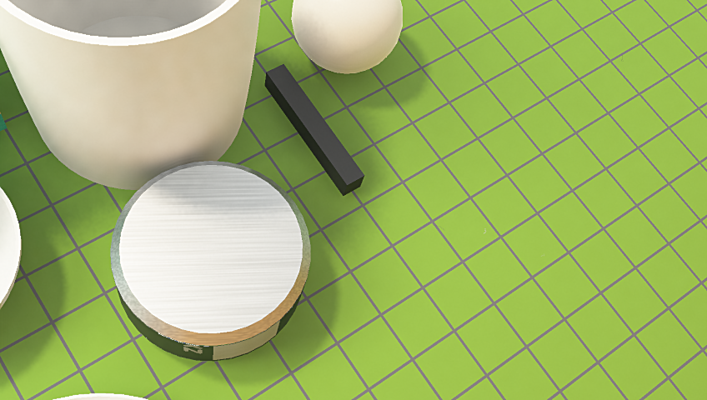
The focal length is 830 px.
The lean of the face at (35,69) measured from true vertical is 0°.
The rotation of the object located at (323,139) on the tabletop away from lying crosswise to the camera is 55°.
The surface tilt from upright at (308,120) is 89°.
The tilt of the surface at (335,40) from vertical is 27°.
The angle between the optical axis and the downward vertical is 26°.
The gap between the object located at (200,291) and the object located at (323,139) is 0.033 m.
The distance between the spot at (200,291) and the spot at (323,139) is 0.106 m.
